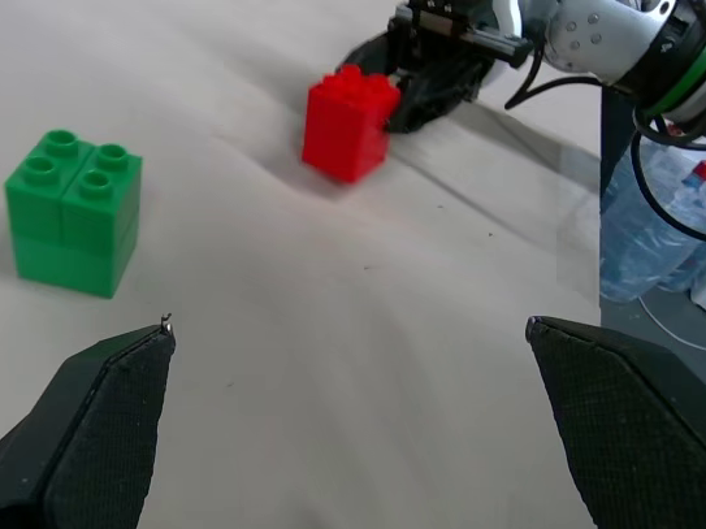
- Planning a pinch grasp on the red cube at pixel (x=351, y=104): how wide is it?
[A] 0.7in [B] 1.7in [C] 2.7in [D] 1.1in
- B
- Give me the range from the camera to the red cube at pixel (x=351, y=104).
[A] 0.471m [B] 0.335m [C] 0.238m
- C
